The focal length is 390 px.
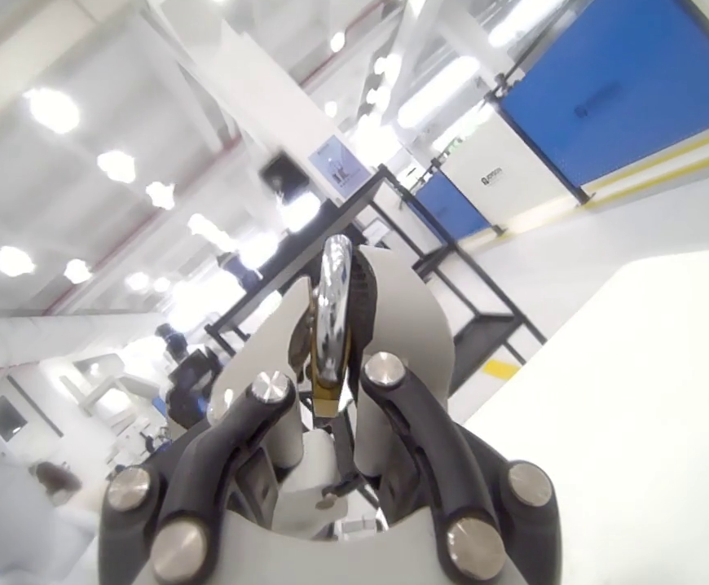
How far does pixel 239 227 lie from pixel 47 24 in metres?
3.450

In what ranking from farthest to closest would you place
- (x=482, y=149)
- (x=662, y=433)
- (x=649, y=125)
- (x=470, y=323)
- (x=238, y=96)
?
(x=482, y=149) → (x=238, y=96) → (x=649, y=125) → (x=470, y=323) → (x=662, y=433)

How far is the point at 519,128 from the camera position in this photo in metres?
2.950

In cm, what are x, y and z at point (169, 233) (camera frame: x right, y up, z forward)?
(-237.1, 76.6, 493.0)

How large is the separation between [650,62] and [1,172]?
435.4cm

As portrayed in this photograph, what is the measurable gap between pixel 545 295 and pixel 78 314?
5.350 meters

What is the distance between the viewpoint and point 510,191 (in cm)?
349.1

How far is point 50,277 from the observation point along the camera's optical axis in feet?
13.654

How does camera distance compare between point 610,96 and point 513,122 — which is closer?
point 610,96

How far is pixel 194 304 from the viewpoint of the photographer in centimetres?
558.7

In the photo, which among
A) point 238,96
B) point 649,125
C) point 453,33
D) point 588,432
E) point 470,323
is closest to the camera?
point 588,432

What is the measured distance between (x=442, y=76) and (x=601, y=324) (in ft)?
16.200

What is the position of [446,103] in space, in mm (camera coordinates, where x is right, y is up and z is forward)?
(1135, 2351, 4788)

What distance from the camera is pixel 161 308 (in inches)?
219.99

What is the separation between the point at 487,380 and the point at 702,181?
1.443 m

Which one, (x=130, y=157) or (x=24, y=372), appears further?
(x=24, y=372)

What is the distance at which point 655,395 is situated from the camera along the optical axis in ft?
1.302

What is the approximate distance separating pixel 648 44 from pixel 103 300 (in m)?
5.979

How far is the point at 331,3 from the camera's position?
3652mm

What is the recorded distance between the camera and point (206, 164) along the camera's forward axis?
4.617m

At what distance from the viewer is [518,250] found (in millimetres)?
3477

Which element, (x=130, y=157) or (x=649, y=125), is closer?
(x=649, y=125)

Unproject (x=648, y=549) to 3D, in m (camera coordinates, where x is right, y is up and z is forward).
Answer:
(0.220, -0.192, 0.286)
